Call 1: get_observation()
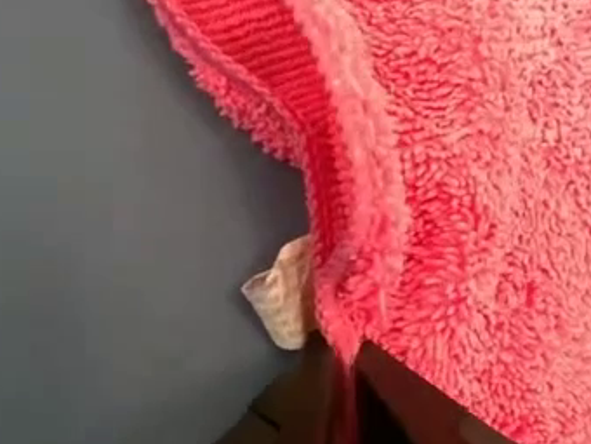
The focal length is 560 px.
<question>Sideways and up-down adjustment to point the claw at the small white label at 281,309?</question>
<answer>Left: 1.1cm, up: 1.1cm</answer>
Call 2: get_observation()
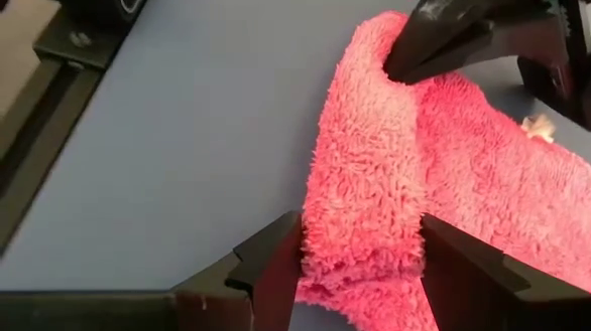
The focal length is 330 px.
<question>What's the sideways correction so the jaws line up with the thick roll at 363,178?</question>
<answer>Right: 0.3cm</answer>
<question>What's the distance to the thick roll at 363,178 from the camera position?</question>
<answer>11.2cm</answer>
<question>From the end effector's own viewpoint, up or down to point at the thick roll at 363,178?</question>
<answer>Up</answer>
